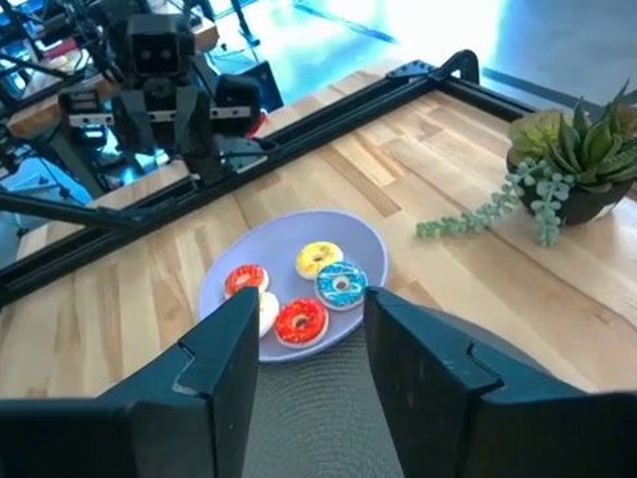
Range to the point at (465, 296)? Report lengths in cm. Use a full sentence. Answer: The point at (465, 296) appears at a camera distance of 39cm.
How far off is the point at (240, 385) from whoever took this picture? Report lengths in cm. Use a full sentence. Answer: The camera is separated from the point at (240, 385) by 8cm.
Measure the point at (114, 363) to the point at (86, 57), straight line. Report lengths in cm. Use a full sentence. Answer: A string stretched from the point at (114, 363) to the point at (86, 57) would measure 150cm.
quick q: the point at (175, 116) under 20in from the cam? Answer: yes
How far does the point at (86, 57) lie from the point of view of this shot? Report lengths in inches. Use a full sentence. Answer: Seen from the camera, the point at (86, 57) lies at a depth of 60in.
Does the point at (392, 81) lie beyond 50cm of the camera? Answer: yes
